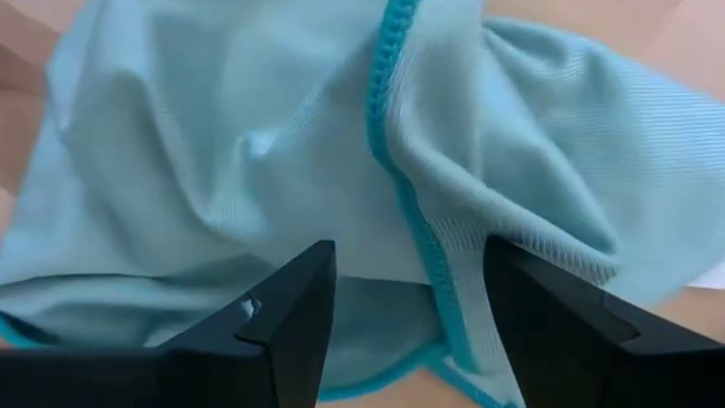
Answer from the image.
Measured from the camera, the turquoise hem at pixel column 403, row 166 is 95 mm away.
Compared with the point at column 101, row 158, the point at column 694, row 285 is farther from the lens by 27 mm.
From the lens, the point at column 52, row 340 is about 151 mm away.
